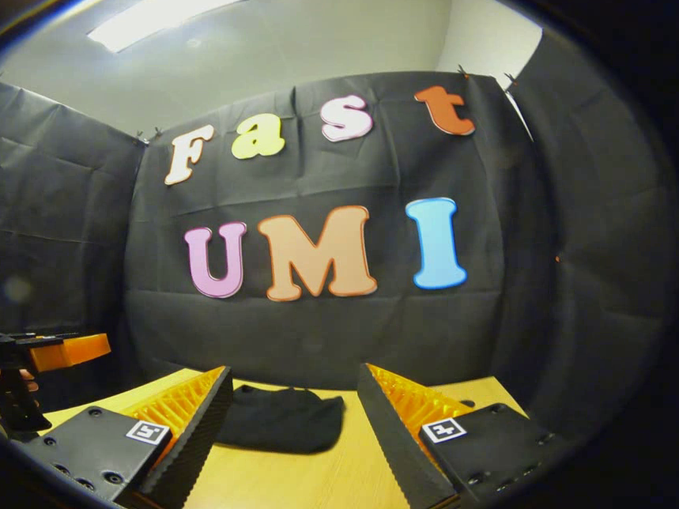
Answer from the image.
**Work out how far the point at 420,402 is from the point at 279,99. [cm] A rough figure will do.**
118

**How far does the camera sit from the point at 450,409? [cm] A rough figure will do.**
9

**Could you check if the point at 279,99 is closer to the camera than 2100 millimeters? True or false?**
true

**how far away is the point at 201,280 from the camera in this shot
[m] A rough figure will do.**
0.82

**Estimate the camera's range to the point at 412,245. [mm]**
755

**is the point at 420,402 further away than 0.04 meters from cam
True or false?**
true

